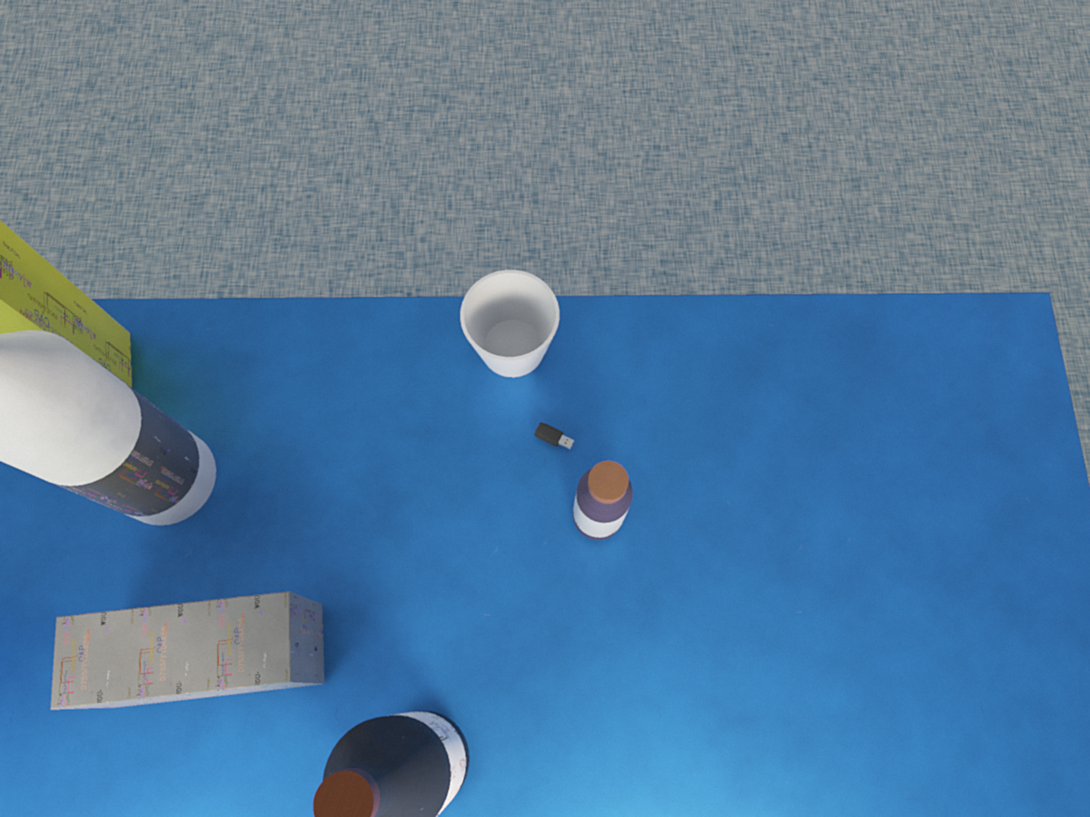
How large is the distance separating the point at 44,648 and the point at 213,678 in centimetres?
21.2

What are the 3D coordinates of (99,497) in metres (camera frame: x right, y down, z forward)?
(-0.341, 0.068, 0.667)

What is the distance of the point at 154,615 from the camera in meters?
0.650

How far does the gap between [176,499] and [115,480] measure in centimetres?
9.4

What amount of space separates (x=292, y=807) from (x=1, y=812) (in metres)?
0.234

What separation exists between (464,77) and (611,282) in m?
0.549

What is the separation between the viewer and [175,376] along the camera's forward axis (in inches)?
32.24

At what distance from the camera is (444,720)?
0.684 meters

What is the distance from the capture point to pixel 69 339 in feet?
2.321

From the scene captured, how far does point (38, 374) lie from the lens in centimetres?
54.0

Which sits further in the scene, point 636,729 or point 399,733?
point 636,729

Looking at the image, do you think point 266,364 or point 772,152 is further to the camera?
point 772,152

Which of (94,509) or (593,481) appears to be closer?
(593,481)

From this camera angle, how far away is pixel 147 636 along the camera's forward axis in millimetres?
645

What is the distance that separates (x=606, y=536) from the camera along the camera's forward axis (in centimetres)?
75.6

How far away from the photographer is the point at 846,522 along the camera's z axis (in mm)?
777

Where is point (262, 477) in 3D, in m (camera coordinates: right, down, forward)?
(-0.255, 0.063, 0.788)
